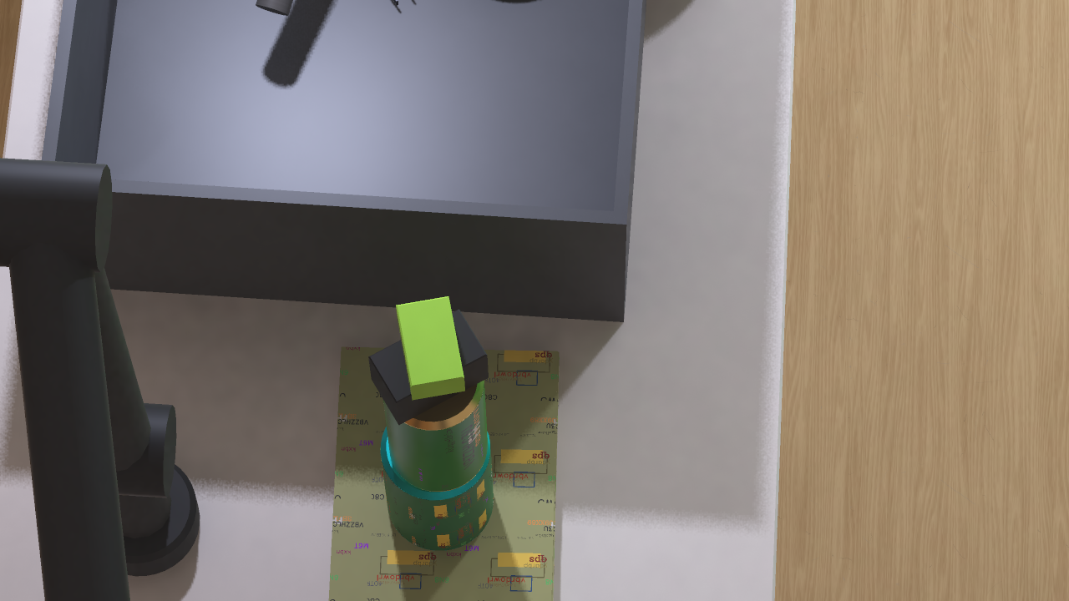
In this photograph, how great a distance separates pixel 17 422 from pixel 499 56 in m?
0.444

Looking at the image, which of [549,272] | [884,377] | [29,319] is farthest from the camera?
[884,377]

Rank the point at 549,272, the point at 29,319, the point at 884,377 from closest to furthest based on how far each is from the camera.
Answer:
the point at 29,319 < the point at 549,272 < the point at 884,377

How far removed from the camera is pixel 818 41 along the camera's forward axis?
377.4 cm

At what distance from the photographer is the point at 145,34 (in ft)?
9.441

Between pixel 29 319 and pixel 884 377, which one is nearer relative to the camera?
pixel 29 319

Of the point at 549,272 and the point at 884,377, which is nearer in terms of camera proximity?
the point at 549,272

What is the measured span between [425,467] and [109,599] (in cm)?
41.0

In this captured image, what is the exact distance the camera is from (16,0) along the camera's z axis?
3.800 m

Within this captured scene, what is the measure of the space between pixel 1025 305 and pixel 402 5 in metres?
0.983

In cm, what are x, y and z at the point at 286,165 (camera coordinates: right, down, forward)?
(-18.0, -9.8, 283.4)

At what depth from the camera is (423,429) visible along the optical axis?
98.29 inches

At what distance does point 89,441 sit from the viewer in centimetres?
220.0

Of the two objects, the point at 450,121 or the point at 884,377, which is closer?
the point at 450,121

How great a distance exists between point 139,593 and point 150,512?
3.24 inches

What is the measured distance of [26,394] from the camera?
2212mm

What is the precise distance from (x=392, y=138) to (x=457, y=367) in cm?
43.6

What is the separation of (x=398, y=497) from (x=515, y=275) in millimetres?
193

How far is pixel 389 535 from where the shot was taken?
2710mm

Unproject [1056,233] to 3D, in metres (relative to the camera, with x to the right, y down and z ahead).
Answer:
(0.493, -0.064, 3.691)

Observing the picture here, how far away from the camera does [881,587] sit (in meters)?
3.555

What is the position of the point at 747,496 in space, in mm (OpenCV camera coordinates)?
(149, 137, 2734)

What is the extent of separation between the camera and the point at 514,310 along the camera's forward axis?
2.782 metres
